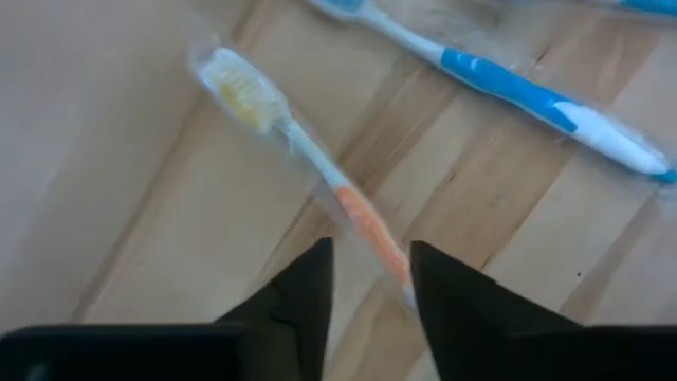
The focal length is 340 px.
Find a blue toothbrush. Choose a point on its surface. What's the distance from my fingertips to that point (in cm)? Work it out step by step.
Where the fingertips would meet: at (373, 252), depth ≈ 11.0 cm
Blue toothbrush: at (572, 116), depth ≈ 12.9 cm
Forward = object depth - fingertip depth = 12.9 - 11.0 = 1.9 cm
Right of the fingertips ≈ 7.8 cm
Down from the fingertips ≈ -4.8 cm
Total distance = sqrt(forward^2 + right^2 + down^2) = sqrt(1.9^2 + 7.8^2 + (-4.8)^2) = 9.4 cm
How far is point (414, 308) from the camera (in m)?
0.153
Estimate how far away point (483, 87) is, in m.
0.127
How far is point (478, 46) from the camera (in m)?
0.126
